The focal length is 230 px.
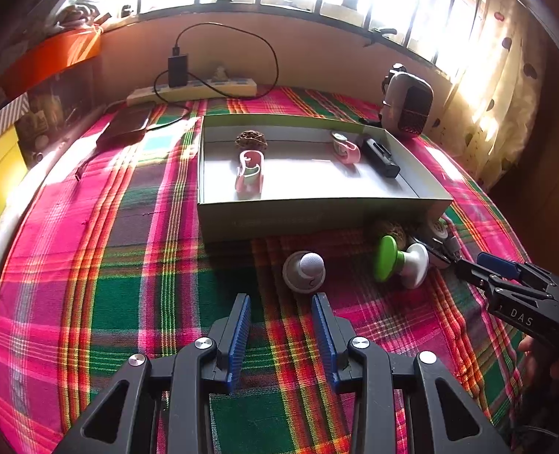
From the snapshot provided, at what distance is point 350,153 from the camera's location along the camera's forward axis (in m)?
0.237

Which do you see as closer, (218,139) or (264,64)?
(218,139)

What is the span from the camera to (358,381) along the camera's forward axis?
0.060 meters

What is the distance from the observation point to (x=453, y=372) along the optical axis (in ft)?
0.338

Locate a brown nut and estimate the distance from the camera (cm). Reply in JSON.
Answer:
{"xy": [251, 139], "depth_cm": 20.6}

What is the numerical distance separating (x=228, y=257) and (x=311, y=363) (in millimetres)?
85

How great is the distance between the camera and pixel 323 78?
497 mm

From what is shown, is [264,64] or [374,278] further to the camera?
[264,64]

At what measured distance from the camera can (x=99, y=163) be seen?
0.199m

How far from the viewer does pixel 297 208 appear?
145 mm

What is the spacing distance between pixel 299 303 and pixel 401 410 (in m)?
0.099

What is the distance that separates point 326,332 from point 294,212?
0.273ft

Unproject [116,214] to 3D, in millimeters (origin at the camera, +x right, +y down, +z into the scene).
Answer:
(-137, -13, 156)

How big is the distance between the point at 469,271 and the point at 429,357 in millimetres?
153

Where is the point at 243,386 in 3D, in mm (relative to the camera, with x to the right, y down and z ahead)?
(-19, 81, 94)

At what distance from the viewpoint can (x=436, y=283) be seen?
15.7cm

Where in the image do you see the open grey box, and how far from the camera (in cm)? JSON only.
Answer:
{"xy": [317, 216], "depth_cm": 15.6}

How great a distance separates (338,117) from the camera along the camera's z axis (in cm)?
38.2

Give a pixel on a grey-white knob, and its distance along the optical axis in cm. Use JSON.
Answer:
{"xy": [304, 272], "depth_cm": 11.8}

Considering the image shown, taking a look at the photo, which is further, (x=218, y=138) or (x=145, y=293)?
(x=218, y=138)
